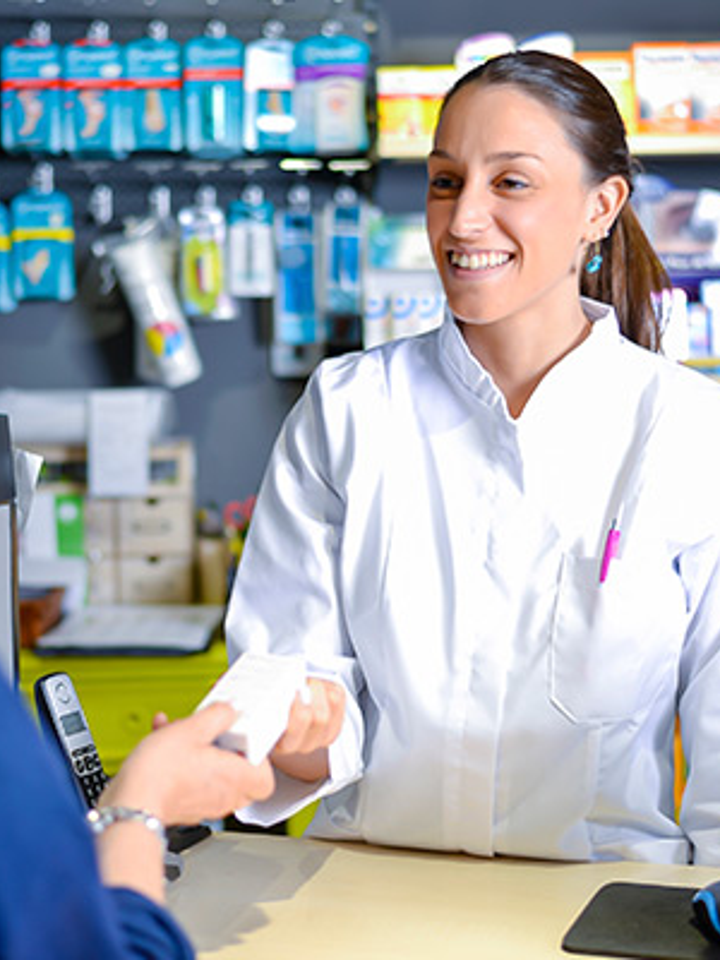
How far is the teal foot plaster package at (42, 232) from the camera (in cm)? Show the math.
Endpoints: (41, 162), (46, 301)
True span ≈ 33.5 cm
Apparent span = √((46 − 41)² + (301 − 162)²) = 139 px
Focal length ≈ 1440 px
Depth = focal length × true span / apparent span = 1440 × 33.5 / 139 = 347.1 cm
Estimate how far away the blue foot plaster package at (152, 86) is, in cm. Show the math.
Endpoints: (153, 20), (152, 151)
True span ≈ 30.6 cm
Apparent span = √((153 − 152)² + (151 − 20)²) = 131 px
Depth = focal length × true span / apparent span = 1440 × 30.6 / 131 = 336.4 cm
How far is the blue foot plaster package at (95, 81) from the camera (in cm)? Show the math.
Endpoints: (94, 21), (96, 157)
True span ≈ 31.8 cm
Apparent span = √((96 − 94)² + (157 − 21)²) = 136 px
Depth = focal length × true span / apparent span = 1440 × 31.8 / 136 = 336.7 cm
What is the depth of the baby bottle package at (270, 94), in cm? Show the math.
Endpoints: (271, 19), (270, 152)
True span ≈ 31.0 cm
Apparent span = √((271 − 270)² + (152 − 19)²) = 133 px
Depth = focal length × true span / apparent span = 1440 × 31.0 / 133 = 335.6 cm
